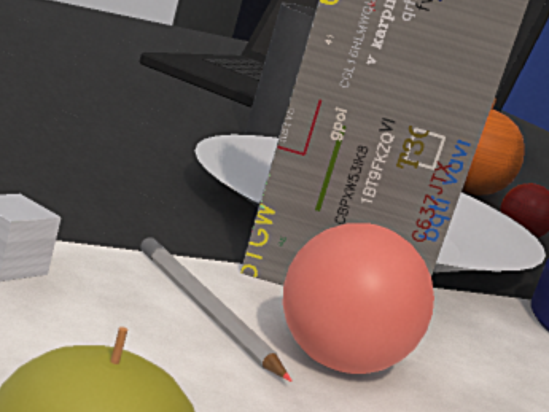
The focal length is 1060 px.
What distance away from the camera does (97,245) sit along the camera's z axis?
0.540 meters

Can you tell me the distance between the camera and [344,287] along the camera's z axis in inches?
17.23

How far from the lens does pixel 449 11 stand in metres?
0.518

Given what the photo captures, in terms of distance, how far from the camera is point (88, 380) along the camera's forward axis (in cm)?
27.4

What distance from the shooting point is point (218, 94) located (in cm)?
103.4

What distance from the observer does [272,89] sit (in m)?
0.840

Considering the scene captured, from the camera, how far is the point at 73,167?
660 millimetres

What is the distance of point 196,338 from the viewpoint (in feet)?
1.516
